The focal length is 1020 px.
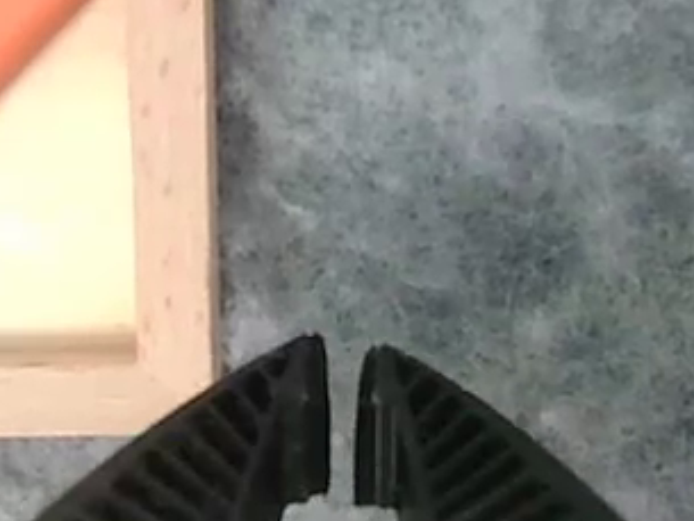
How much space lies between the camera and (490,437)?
4.30 inches

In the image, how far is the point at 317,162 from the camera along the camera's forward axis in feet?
0.464

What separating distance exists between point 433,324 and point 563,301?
19mm

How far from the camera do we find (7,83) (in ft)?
0.448

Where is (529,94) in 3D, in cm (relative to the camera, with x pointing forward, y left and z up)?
(14.0, -2.5, 2.3)

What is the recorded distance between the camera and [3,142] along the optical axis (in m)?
0.140

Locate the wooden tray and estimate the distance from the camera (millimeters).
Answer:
[164, 7], 130 millimeters

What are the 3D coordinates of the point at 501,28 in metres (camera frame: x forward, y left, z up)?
(0.139, -0.021, 0.032)

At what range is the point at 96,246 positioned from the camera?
0.142m

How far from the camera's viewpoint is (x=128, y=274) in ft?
0.469

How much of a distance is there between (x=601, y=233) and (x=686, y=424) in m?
0.030

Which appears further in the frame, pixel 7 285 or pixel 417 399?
pixel 7 285

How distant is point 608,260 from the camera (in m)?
0.143

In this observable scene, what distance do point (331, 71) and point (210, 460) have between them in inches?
2.28

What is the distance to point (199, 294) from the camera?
0.136m

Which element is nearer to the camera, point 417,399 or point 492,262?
point 417,399

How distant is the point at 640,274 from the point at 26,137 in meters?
0.086

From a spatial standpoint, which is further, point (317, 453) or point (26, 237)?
point (26, 237)
